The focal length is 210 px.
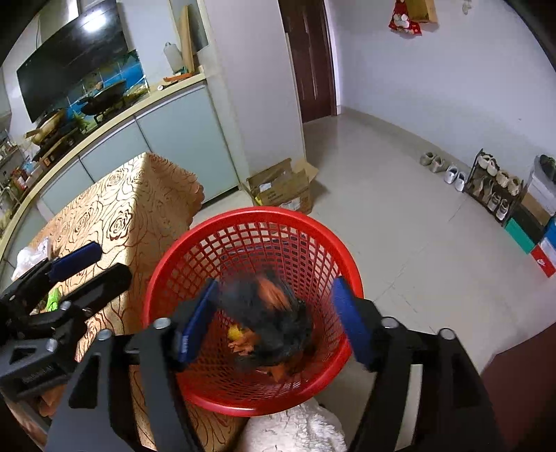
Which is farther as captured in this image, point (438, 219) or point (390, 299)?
point (438, 219)

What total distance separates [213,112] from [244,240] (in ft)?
3.124

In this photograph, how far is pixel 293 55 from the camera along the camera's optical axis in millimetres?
1410

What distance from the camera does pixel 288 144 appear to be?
3.237ft

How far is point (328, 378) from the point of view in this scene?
0.382 ft

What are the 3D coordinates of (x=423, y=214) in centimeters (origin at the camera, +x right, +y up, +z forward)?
(81.3, 7.9, 98.3)

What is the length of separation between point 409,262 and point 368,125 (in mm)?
1466

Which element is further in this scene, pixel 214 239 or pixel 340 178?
pixel 340 178

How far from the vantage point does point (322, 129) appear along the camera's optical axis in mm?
1778

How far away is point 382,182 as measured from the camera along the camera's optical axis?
119.7cm

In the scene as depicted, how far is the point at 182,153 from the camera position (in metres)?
0.996

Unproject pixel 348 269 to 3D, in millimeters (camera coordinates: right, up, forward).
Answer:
(60, -35, 169)

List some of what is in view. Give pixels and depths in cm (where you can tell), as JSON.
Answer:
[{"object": "rose-pattern cloth", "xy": [125, 215], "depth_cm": 27.7}, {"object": "black bag", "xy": [271, 316]}, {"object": "red mesh basket", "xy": [195, 240]}, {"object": "orange wrapper", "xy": [273, 290]}]

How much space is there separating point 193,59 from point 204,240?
3.276 ft

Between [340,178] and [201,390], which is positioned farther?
[340,178]

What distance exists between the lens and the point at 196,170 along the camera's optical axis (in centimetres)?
110.1

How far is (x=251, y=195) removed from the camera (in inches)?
41.12

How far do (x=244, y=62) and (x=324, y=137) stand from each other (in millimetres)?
1172
